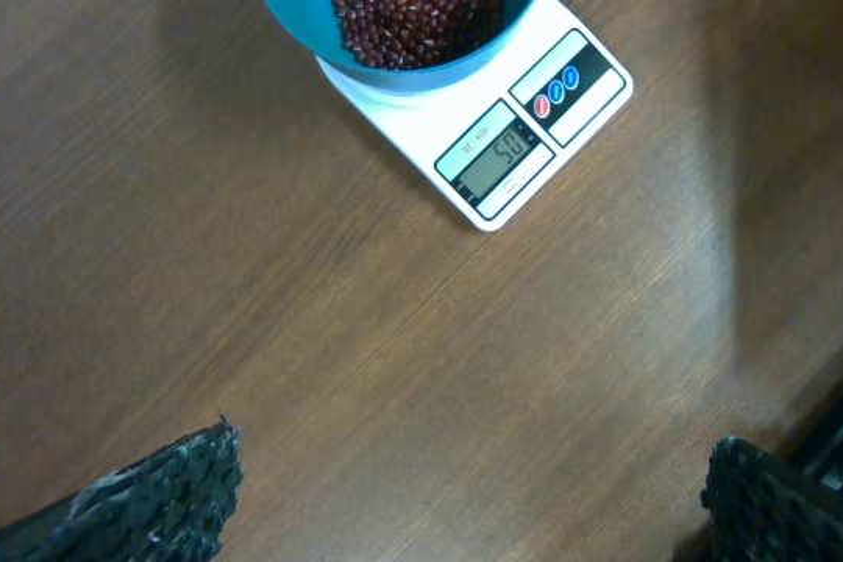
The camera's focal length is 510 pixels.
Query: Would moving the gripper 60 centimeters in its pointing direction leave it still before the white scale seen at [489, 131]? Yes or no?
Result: No
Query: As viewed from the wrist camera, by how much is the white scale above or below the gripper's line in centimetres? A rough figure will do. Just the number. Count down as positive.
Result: -1
